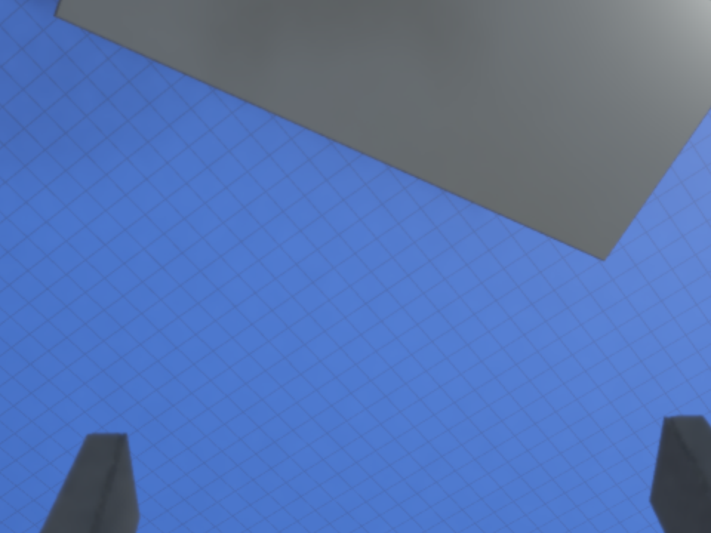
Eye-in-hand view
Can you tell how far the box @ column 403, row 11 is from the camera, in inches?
approximately 8.8 in
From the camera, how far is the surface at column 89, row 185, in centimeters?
approximately 28.7 cm
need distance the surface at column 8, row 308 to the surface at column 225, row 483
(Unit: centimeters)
approximately 10.8 cm
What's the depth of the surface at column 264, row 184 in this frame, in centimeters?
approximately 28.9 cm
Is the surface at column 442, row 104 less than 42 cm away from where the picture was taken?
yes
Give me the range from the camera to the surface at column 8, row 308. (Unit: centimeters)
approximately 30.9 cm
